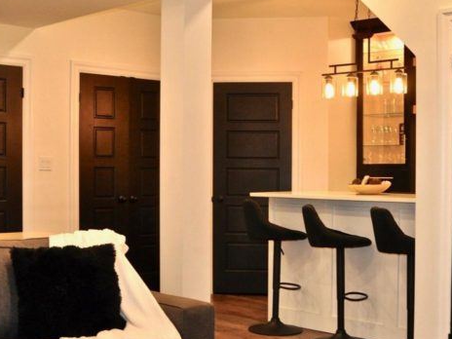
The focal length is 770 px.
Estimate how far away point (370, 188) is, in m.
5.891
